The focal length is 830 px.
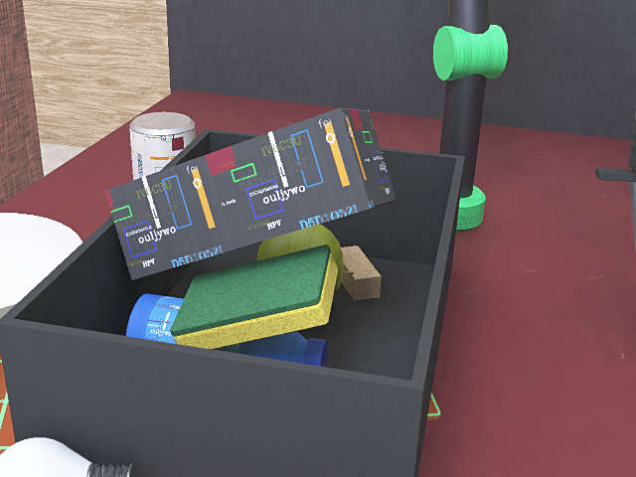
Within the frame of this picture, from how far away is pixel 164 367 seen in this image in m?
0.49

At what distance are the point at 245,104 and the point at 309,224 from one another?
0.77 m

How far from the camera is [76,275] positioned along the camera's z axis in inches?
23.04

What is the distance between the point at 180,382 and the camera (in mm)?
494

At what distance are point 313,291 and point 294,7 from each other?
800mm

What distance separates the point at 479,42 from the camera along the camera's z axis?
2.756 ft

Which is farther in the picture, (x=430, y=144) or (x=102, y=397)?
(x=430, y=144)

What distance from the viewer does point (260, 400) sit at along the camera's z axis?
1.596ft

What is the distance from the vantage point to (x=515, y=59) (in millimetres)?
1215

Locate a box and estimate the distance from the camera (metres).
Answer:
(251,192), 0.595 metres

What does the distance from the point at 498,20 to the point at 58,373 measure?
897 millimetres

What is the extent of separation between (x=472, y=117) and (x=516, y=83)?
389mm

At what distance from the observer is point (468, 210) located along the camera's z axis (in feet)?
2.98

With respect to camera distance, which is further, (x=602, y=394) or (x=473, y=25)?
(x=473, y=25)

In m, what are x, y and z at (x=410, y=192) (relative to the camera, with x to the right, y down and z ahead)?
(0.091, -0.045, 0.812)

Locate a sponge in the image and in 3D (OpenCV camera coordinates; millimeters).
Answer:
[257, 300], at (-42, 44, 584)

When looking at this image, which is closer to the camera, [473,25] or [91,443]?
[91,443]

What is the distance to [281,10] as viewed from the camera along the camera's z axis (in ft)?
4.18

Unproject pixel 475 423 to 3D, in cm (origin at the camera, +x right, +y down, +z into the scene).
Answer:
(11.8, 13.9, 62.3)
